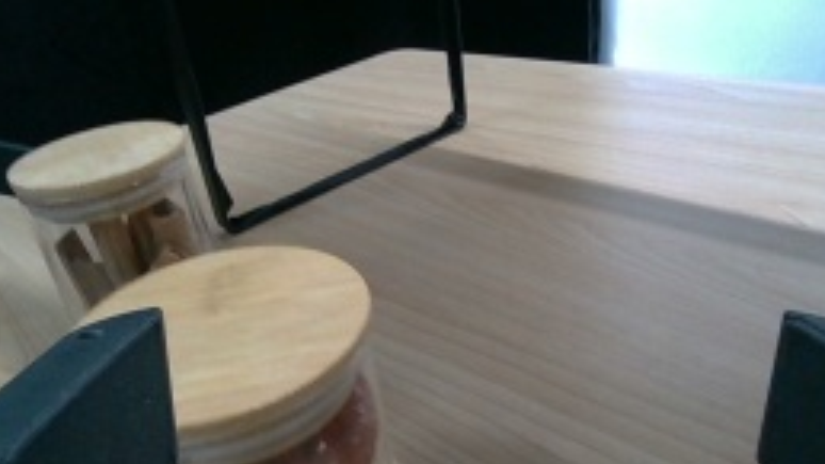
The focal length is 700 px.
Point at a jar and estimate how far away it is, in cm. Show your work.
Position in the image: (103, 187)
Edge pixels: (39, 240), (187, 172)
Apparent size = sqrt((187 - 39)^2 + (240 - 172)^2) = 163 px
True size: about 5.9 cm
Distance = focal length * true size / apparent size = 700 * 5.9 / 163 = 25.3 cm
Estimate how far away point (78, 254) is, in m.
0.253
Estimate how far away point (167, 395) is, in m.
0.096
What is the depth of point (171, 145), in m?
0.262
